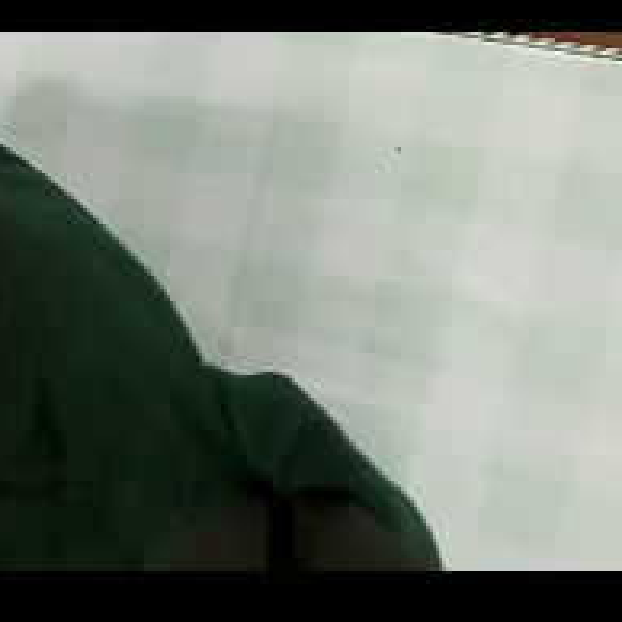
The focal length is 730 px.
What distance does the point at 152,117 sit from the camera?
1.388 ft

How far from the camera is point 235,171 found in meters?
0.414

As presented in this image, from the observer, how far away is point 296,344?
0.403 meters

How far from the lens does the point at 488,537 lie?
0.382 m

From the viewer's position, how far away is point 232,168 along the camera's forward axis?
1.361ft

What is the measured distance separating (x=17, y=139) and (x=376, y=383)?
0.254 metres

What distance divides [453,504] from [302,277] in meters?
0.145

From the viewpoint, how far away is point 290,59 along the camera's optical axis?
416 mm

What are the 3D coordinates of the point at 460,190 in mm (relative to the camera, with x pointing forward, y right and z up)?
(399, 79, 64)

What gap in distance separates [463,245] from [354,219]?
6.0 cm

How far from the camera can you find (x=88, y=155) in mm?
426

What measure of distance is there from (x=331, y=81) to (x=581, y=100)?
131 millimetres

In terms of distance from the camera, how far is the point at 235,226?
0.412 meters

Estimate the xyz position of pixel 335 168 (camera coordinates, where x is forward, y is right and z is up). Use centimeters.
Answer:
(40.8, 1.3, 7.8)

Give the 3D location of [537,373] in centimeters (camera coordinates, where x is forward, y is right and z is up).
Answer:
(38.6, 11.7, -3.3)

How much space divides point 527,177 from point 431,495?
0.174 metres

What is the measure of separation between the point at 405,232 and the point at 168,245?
133 mm

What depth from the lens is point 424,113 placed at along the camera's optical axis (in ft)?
1.326
